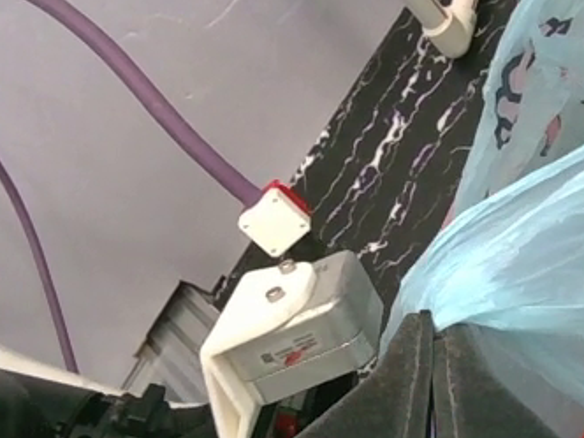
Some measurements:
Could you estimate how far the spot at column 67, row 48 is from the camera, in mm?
731 mm
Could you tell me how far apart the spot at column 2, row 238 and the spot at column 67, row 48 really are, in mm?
185 mm
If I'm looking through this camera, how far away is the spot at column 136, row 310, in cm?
86.2 cm
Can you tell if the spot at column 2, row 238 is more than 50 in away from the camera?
No
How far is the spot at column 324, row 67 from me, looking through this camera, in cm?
87.5 cm
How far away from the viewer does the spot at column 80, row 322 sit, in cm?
83.4 cm
